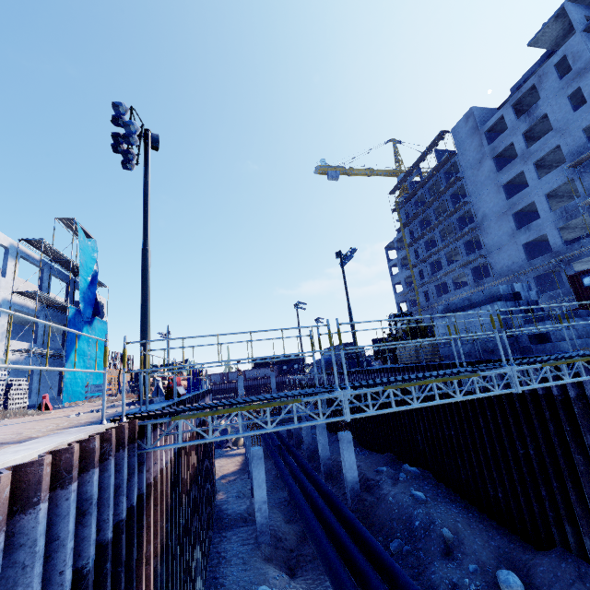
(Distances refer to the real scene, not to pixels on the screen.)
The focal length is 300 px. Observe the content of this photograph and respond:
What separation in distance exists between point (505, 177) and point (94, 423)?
4577 centimetres

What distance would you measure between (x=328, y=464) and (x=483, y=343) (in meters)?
13.7

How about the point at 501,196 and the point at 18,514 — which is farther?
the point at 501,196

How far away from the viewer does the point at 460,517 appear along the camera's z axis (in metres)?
12.6

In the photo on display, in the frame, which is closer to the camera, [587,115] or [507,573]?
[507,573]

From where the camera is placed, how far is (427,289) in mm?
51781

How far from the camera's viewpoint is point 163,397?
10.9 meters

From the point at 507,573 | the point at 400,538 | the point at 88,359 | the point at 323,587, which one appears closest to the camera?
the point at 507,573

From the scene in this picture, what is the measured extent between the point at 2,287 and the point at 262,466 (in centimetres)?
2062

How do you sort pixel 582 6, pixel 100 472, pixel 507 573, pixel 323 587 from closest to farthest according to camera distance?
pixel 100 472 < pixel 507 573 < pixel 323 587 < pixel 582 6

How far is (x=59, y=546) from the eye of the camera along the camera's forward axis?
8.90 feet

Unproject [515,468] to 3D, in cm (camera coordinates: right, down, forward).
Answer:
(833, 655, 1112)

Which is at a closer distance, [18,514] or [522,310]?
[18,514]

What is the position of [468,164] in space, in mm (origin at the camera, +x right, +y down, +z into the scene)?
(24372, -18296, 41375)

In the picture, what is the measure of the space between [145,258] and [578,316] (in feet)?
57.2

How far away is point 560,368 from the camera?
9.51 metres

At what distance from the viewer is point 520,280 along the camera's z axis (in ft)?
115

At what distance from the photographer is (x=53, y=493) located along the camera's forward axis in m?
2.76

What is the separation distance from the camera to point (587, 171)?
87.1 feet

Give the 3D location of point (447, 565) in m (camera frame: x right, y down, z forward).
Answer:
(5.51, 9.77, 10.66)

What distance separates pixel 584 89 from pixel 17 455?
145ft

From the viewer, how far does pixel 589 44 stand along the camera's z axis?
27594 millimetres

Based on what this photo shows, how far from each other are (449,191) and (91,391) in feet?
166
